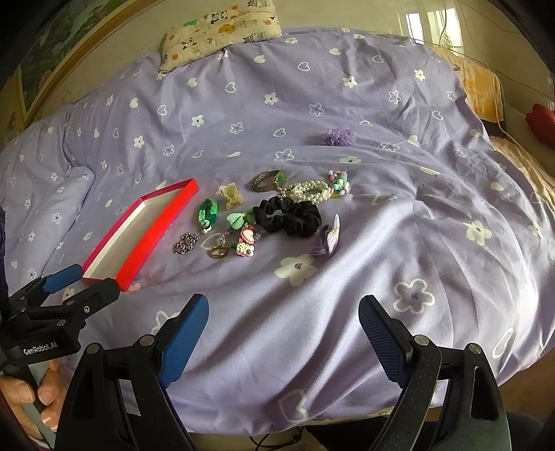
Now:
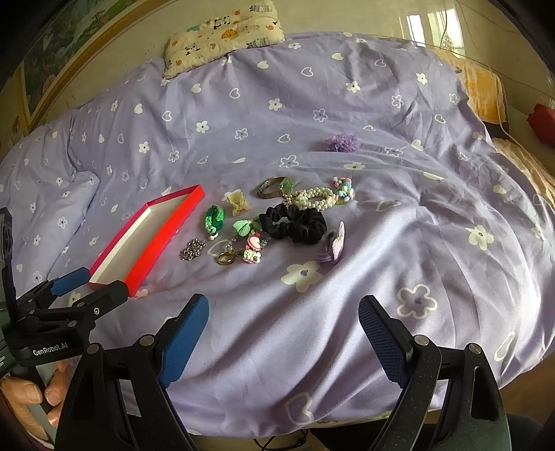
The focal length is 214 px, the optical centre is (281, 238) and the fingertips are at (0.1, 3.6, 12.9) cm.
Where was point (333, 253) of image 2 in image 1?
[328, 246]
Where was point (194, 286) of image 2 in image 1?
[186, 279]
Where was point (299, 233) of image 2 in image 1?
[294, 226]
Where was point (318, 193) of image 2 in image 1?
[313, 186]
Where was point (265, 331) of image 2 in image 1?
[257, 326]
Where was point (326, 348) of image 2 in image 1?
[321, 344]
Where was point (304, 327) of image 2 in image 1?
[297, 322]
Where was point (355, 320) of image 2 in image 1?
[351, 316]
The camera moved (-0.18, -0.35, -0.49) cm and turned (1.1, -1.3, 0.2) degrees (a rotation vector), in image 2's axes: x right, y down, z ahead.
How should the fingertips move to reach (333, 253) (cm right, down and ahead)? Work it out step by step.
In image 1: (328, 246)
Lens distortion: small
Corrected for the turn = (328, 246) rotated by (-1.1, 1.3, -0.2) degrees = (333, 250)
Parallax in y = 250 - 253 = -3 px, too small to triangulate
Depth by eye: about 21.0 cm
Right of the camera = (x - centre x) * depth / focal length = (333 - 281) * 21.0 / 214 = 5.1 cm
Down from the camera = (y - centre y) * depth / focal length = (253 - 238) * 21.0 / 214 = 1.5 cm
From the fingertips = (right, down, depth) - fingertips = (5.1, 1.5, 21.0) - (0.1, 3.6, 12.9) = (5.0, -2.1, 8.1) cm
Between the fingers? no
